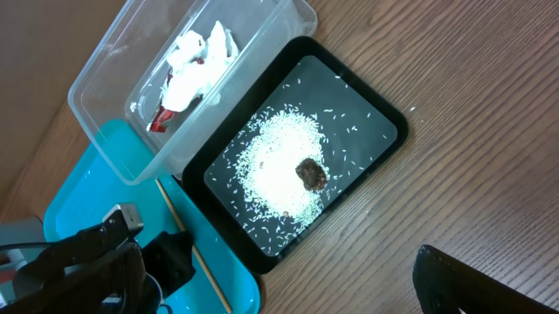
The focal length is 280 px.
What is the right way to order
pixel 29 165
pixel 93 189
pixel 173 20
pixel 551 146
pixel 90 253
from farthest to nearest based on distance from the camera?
1. pixel 29 165
2. pixel 93 189
3. pixel 173 20
4. pixel 551 146
5. pixel 90 253

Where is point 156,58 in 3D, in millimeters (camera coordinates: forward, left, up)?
(466, 199, 161)

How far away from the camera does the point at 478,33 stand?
12.50 inches

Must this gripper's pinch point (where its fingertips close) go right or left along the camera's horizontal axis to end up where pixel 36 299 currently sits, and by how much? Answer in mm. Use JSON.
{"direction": "left", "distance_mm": 50}

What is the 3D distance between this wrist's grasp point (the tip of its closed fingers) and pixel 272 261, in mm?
321

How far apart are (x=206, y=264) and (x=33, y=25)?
456 mm

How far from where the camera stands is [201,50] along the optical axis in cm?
40.6

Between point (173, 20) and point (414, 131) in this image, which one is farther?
point (173, 20)

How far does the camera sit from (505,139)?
12.09 inches

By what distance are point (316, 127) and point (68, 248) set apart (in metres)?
0.293

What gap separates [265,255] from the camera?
40.0 cm

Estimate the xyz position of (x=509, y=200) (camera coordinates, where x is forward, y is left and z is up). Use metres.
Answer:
(0.305, -0.253, -0.048)

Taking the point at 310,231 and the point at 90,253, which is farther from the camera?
the point at 310,231

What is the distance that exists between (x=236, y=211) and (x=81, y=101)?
0.274 m

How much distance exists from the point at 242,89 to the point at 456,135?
260 millimetres

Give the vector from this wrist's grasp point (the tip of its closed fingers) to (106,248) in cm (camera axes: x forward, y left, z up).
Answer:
(16.2, 15.6, -4.9)

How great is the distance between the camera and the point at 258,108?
407 millimetres

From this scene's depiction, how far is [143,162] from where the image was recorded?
48.0cm

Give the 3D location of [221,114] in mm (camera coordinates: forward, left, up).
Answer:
(373, 73, 54)

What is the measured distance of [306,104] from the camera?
383 millimetres

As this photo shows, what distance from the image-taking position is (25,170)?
59.6 centimetres

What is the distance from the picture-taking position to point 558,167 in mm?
291

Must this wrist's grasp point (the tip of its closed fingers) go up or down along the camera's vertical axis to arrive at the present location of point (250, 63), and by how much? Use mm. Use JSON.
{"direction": "up", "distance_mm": 143}

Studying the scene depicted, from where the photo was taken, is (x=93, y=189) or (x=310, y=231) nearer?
(x=310, y=231)

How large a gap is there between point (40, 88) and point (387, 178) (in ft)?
1.985

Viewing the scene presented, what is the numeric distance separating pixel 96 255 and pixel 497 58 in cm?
45.3

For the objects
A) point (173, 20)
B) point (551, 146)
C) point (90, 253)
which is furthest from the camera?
point (173, 20)
